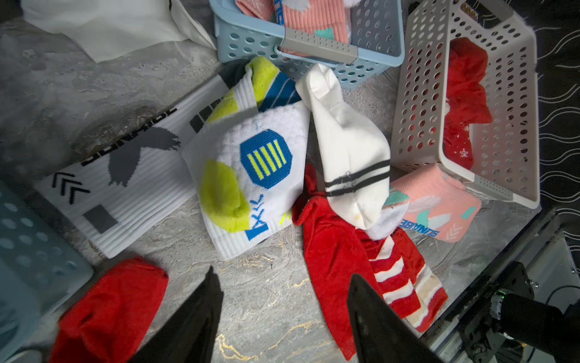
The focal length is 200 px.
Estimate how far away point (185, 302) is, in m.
0.075
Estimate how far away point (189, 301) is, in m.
0.076
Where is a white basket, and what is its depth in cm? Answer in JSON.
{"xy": [502, 177], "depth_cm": 32.9}
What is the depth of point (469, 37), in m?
0.378
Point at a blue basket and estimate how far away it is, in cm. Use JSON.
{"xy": [248, 37], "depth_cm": 19.9}
